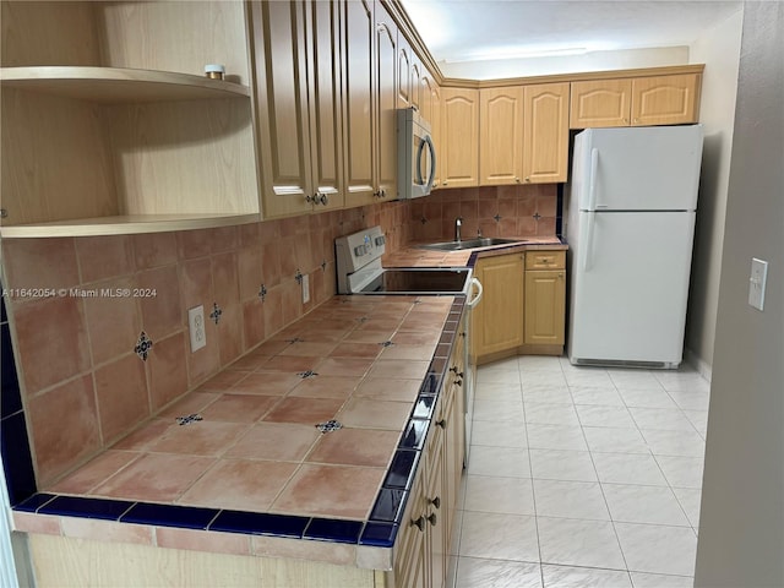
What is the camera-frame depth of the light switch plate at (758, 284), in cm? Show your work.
Opposite edges: (761, 259), (755, 309)
Real size parallel to the image plane: about 12.1 cm
Size in pixels = sqrt((761 - 755)^2 + (309 - 259)^2) = 50 px
Focal length: about 530 px
Depth = focal length * real size / size in pixels = 530 * 12.1 / 50 = 128.3 cm
